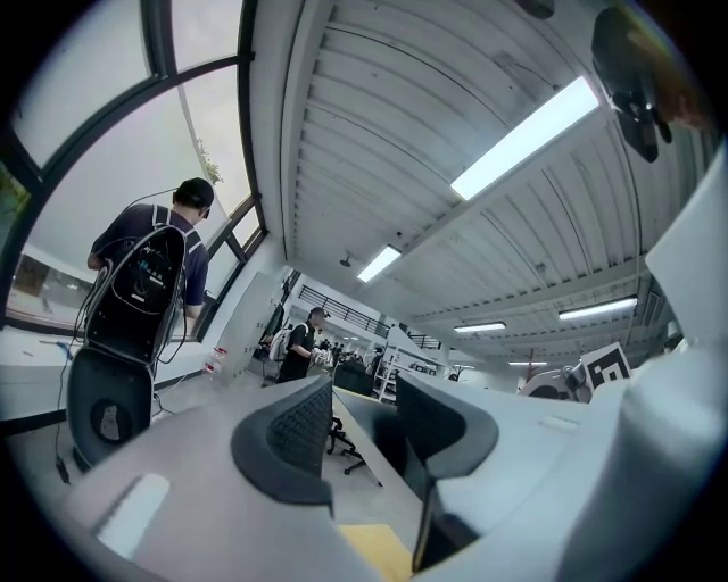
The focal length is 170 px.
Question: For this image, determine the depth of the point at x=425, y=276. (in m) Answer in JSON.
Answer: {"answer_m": 2.87}

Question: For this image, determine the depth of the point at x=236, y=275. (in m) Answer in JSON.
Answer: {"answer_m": 2.38}

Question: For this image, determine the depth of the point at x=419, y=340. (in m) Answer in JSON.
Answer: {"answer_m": 4.91}

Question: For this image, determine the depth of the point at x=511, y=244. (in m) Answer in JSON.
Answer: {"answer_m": 1.60}

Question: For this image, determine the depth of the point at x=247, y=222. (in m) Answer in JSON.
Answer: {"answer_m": 2.19}

